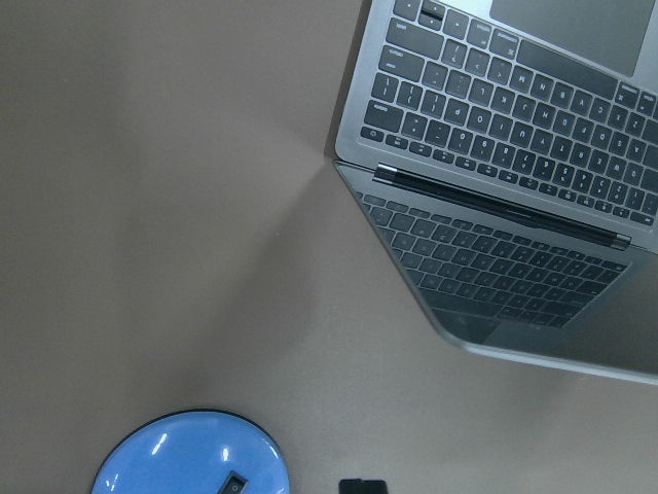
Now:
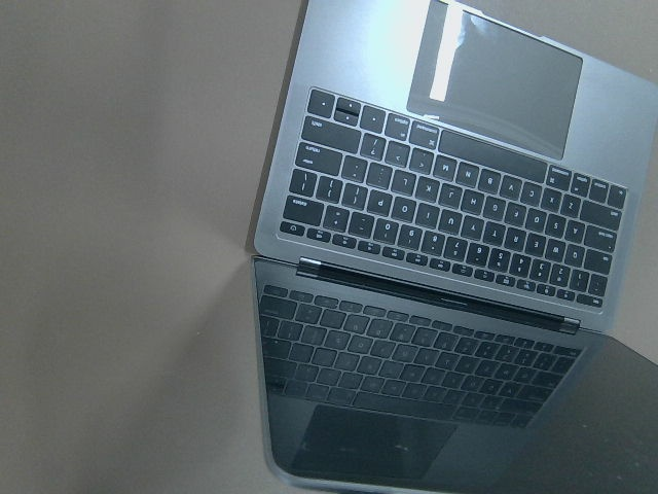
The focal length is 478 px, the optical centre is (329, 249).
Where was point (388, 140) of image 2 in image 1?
[469, 47]
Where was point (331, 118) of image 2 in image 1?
[415, 21]
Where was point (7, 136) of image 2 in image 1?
[96, 25]
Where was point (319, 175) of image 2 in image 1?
[400, 80]
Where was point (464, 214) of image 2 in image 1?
[535, 127]
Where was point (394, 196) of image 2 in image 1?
[471, 105]
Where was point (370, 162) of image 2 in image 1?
[450, 69]
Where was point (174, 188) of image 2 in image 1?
[259, 88]
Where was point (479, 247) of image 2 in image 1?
[546, 161]
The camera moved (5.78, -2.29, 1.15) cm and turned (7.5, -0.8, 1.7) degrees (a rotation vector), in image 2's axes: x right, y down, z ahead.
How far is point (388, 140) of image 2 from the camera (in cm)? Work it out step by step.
Match in image 1: (469, 47)
Lens distortion: small
Corrected for the turn = (469, 47) rotated by (-7.5, 0.8, -1.7) degrees = (465, 113)
Disparity in x = 465 − 388 = 77 px
Pixels from centre = 465 − 329 = 136 px
Depth = (focal length × move right − pixels from centre × move ahead) ÷ disparity = (478 × 5.78 − 136 × 1.15) ÷ 77 = (2762.84 − 156.4) ÷ 77 = 2606.44 ÷ 77 = 33.8 cm
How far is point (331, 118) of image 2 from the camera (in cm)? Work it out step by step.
Match in image 1: (415, 21)
Lens distortion: small
Corrected for the turn = (415, 21) rotated by (-7.5, 0.8, -1.7) degrees = (412, 91)
Disparity in x = 412 − 331 = 81 px
Pixels from centre = 412 − 329 = 83 px
Depth = (focal length × move right − pixels from centre × move ahead) ÷ disparity = (478 × 5.78 − 83 × 1.15) ÷ 81 = (2762.84 − 95.45) ÷ 81 = 2667.39 ÷ 81 = 32.9 cm
